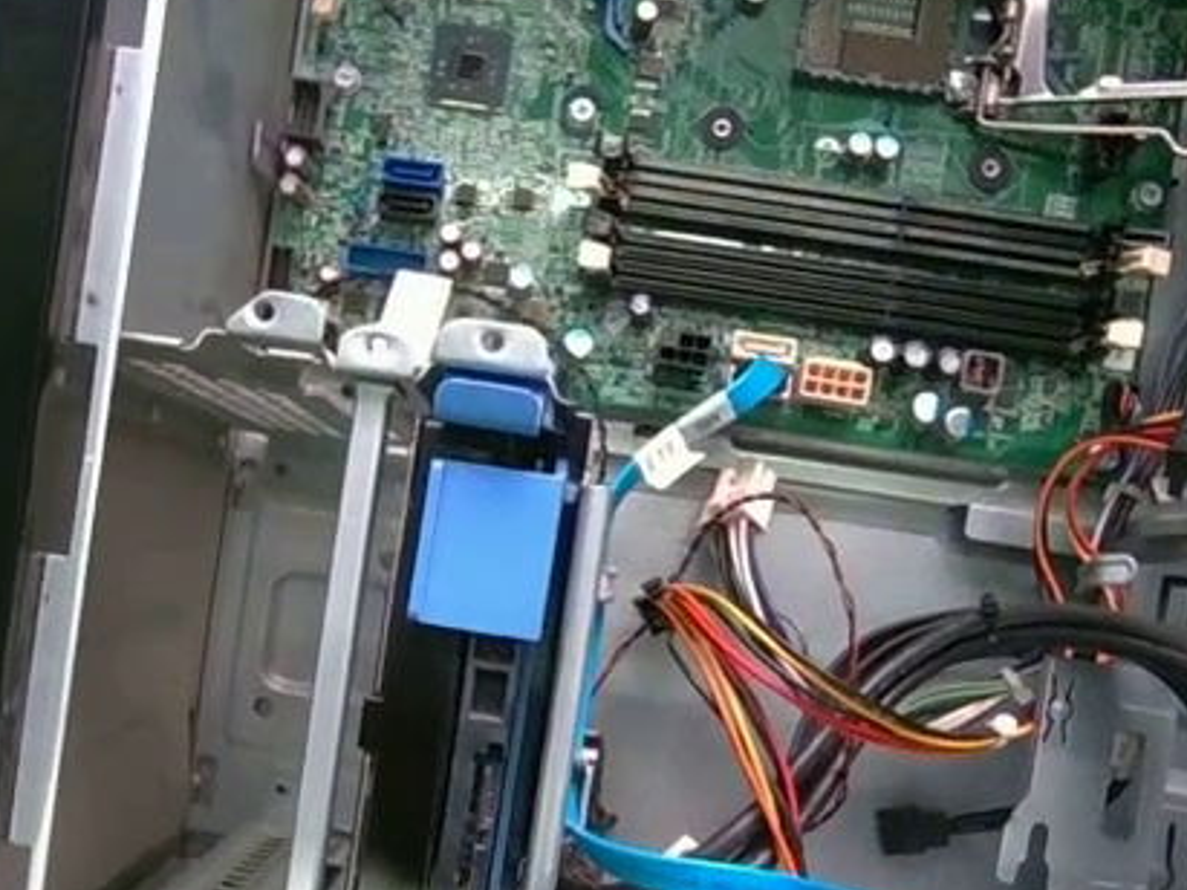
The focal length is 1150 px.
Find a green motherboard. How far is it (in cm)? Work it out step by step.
Pixel: (668, 117)
Opposite edges: (298, 93), (1168, 189)
Size in pixels = √((1168 - 298)² + (189 - 93)²) = 875 px
Real size ≈ 23.9 cm
Distance = focal length · real size / size in pixels = 1150 · 23.9 / 875 = 31.4 cm
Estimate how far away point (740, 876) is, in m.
0.21
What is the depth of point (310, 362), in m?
0.20
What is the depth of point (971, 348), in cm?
31.3
